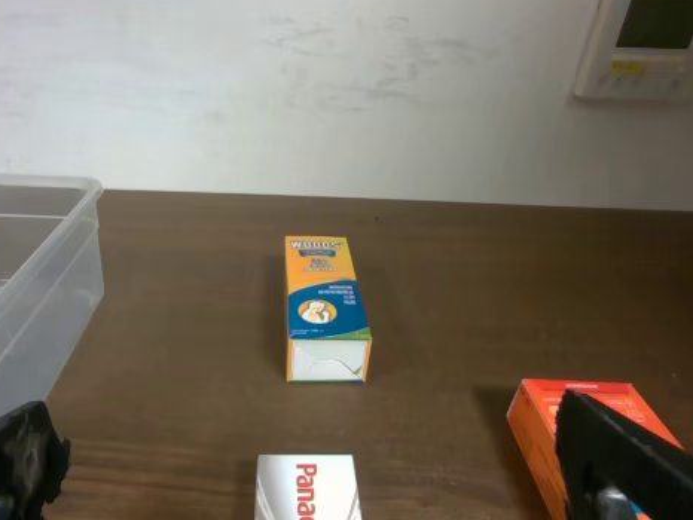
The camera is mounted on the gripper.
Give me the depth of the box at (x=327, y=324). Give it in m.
0.334 m.
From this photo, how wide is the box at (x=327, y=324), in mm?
55 mm.
